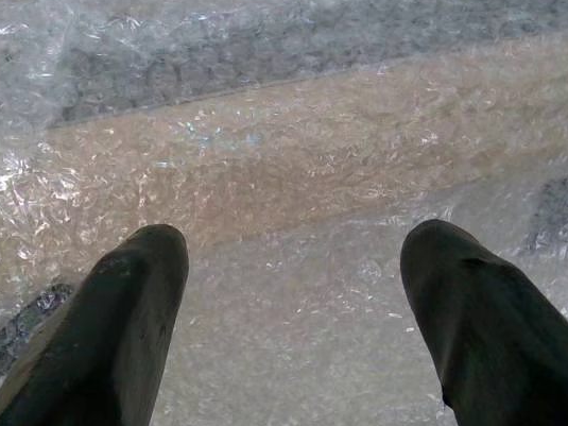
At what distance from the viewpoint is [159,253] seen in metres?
0.082

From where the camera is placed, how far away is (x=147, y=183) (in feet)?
0.477

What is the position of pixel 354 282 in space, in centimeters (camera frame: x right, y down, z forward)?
(2.9, 2.9, 18.1)

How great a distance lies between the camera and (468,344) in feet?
0.233

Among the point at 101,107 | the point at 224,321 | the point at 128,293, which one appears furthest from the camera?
the point at 224,321

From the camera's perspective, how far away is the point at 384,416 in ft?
0.722

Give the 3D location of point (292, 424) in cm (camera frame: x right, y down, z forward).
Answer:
(0.4, 10.4, 20.9)

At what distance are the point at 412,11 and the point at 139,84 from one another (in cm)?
11.1

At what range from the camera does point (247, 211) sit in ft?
0.516

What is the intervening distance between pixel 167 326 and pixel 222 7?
0.132m

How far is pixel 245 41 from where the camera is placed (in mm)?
162

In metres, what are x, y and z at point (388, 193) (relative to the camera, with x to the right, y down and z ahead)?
(0.040, -0.007, 0.167)

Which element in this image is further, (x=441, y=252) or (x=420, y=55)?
(x=420, y=55)

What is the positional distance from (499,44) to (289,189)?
0.099 metres

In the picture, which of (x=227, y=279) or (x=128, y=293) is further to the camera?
(x=227, y=279)

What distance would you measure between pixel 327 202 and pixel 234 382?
0.305 feet

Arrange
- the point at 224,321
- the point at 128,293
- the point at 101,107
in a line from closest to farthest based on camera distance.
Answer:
the point at 128,293 → the point at 101,107 → the point at 224,321

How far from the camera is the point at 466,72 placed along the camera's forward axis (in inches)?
6.42

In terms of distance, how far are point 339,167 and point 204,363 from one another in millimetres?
101

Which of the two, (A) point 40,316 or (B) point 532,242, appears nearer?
(A) point 40,316

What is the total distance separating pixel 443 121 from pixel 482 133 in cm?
1.8

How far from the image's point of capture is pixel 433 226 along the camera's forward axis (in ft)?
0.313

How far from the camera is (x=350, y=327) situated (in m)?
0.191
